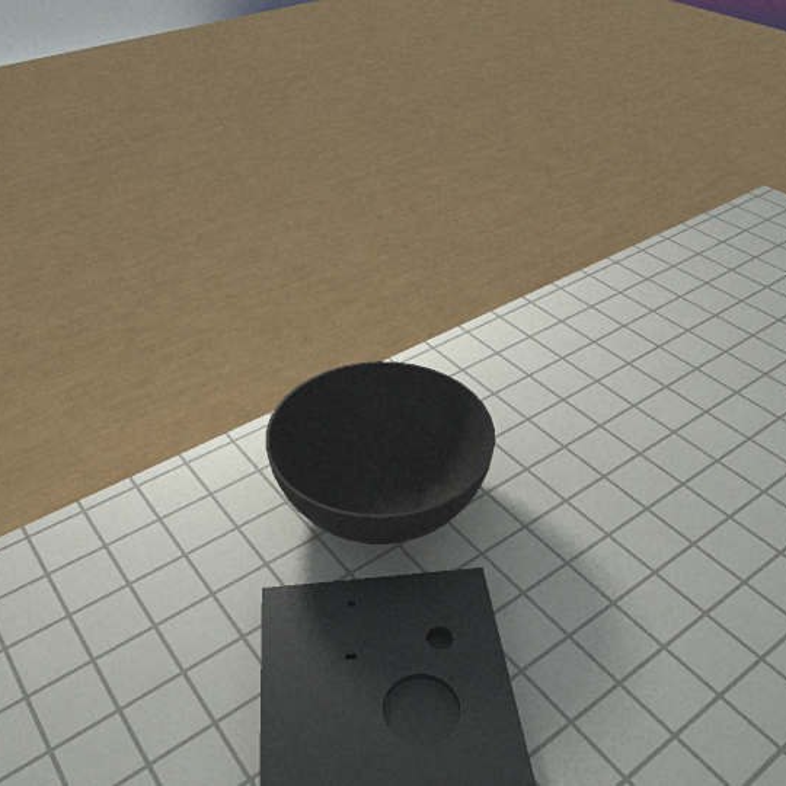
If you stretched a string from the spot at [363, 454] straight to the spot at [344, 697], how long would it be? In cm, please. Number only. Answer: 25.9
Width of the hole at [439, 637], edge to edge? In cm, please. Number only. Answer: 2.0
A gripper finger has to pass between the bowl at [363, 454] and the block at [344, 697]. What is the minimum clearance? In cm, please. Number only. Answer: 2.6
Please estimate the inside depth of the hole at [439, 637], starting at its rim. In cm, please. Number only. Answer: 1.2
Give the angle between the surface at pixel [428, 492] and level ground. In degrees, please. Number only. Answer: 15
